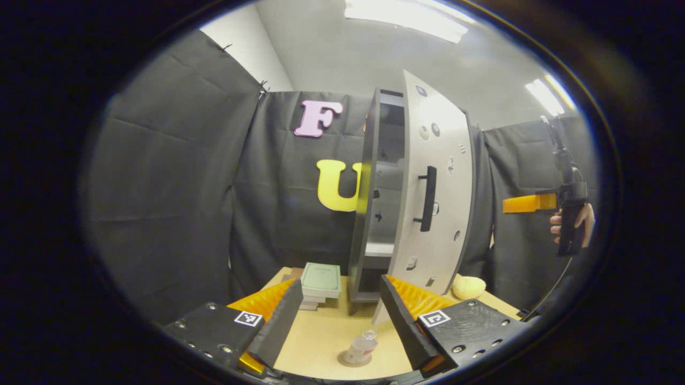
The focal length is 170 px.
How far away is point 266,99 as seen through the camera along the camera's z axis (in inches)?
46.68

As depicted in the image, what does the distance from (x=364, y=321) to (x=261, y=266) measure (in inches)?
34.63

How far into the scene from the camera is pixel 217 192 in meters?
0.893

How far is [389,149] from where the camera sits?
955mm

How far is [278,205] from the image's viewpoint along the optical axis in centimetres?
110.2

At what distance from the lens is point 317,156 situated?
1.158 meters

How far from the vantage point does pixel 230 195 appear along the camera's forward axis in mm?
1028

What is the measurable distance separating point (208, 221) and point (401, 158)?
4.098 feet

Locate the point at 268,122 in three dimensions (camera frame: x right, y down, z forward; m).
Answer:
(-0.572, -0.666, 1.168)

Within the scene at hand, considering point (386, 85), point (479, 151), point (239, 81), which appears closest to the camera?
point (239, 81)

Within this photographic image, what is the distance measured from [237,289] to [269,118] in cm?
158.8

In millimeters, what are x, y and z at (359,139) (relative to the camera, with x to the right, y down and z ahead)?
(141, -477, 1211)

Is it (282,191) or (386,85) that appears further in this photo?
(386,85)

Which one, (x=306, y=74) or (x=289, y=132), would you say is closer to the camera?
(x=289, y=132)

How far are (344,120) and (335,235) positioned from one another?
980 mm

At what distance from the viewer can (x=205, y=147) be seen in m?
0.768

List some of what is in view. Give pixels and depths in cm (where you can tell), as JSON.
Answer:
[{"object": "table", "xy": [321, 337]}, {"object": "bottle", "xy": [362, 347]}, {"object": "door", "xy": [436, 187]}, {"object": "cabinet", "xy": [369, 192], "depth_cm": 57.9}]

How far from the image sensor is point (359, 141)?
1206 mm
